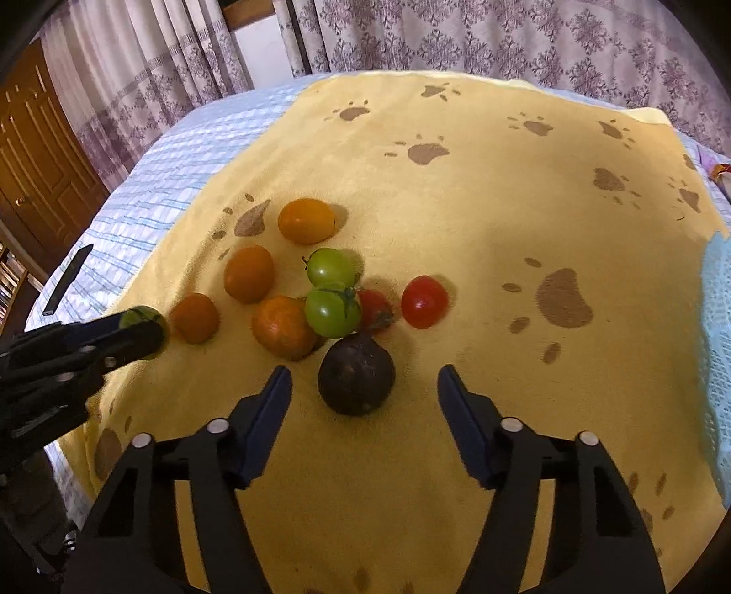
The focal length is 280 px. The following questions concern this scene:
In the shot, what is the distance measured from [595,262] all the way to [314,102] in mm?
434

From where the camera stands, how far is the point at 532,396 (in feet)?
0.39

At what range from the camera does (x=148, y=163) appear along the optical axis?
45.7cm

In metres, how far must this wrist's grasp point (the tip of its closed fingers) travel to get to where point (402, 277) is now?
0.07

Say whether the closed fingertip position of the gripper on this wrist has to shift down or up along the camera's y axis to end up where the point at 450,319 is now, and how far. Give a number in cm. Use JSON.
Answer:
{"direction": "up", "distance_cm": 2.5}

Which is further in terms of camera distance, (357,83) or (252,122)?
(252,122)

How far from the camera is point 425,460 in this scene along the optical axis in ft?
0.39

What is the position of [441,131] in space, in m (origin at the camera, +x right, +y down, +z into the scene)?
(0.086, -0.183, 0.258)

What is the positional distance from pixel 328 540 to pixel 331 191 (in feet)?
0.82

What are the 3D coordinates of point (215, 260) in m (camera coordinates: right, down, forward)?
(-0.126, -0.034, 0.216)

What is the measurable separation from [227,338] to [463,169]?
23.4cm

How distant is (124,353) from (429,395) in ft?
0.52

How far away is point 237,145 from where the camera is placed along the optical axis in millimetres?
365

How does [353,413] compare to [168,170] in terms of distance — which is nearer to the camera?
[353,413]

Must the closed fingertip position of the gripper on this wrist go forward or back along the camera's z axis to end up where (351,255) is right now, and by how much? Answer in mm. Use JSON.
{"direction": "forward", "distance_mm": 64}

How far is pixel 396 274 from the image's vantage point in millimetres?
178

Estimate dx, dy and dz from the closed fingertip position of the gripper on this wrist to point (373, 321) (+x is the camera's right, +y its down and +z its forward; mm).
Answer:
(5, -25, 21)

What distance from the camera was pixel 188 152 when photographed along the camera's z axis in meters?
0.41

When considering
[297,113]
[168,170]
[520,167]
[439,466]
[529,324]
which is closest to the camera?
[439,466]

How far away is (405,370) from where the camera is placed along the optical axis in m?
0.14

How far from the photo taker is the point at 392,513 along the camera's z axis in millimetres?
104

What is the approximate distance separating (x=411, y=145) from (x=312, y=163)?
0.10 m

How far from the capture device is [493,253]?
0.557 ft

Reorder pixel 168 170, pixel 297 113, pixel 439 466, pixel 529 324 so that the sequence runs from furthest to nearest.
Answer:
pixel 168 170 → pixel 297 113 → pixel 529 324 → pixel 439 466

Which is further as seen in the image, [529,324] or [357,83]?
[357,83]

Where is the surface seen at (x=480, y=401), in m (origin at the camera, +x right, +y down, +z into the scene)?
(0.040, 0.034, 0.084)

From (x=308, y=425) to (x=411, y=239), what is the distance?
13.6 centimetres
